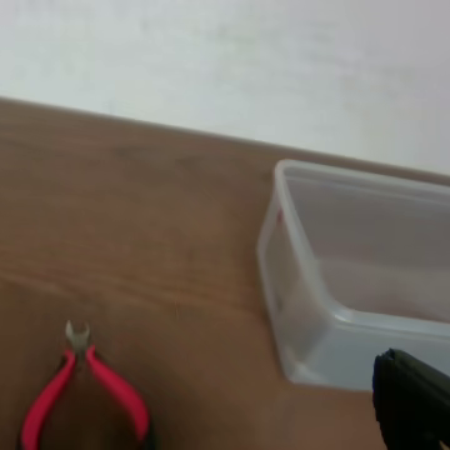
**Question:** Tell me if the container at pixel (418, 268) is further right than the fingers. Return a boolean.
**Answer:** True

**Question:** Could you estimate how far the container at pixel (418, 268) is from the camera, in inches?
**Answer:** 17.8 inches

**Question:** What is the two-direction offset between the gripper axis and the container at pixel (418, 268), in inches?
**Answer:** Right: 10.6 inches / down: 6.7 inches

